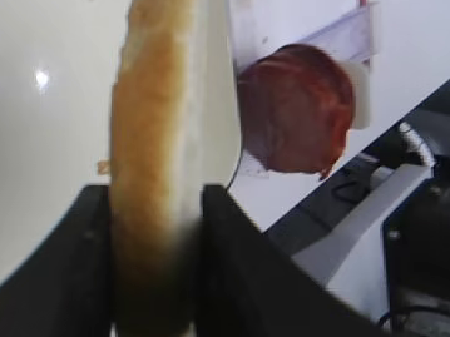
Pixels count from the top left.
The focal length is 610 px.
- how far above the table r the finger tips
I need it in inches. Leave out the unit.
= 5.1
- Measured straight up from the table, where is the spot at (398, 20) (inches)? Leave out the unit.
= 0.0
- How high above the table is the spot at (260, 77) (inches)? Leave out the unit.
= 1.2
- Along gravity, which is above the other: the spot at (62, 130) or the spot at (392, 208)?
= spot at (392, 208)
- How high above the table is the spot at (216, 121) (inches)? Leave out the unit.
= 0.7
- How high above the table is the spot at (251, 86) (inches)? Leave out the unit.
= 1.0
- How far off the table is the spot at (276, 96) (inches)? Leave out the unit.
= 1.5
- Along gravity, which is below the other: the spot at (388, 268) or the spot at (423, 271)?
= spot at (388, 268)
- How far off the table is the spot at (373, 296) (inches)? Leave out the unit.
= 1.0
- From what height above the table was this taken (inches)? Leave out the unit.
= 8.4
